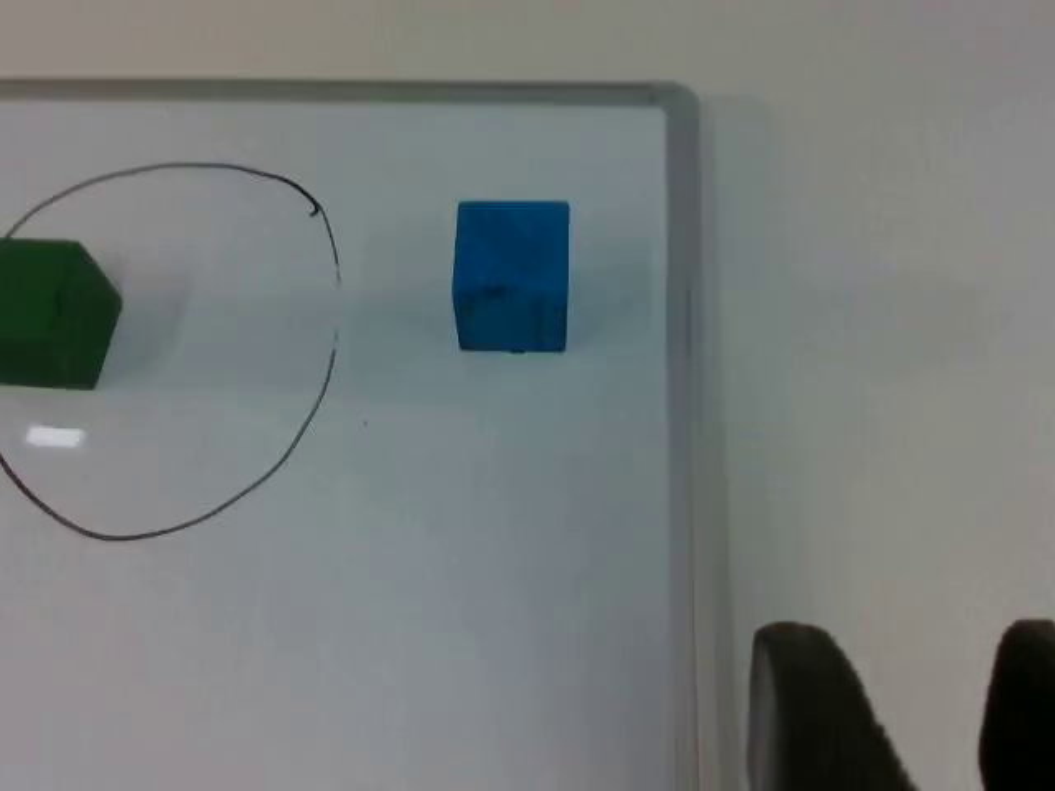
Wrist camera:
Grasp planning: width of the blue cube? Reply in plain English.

The blue cube is roughly 48 mm across.

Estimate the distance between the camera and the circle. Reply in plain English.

The estimated depth of the circle from the camera is 470 mm.

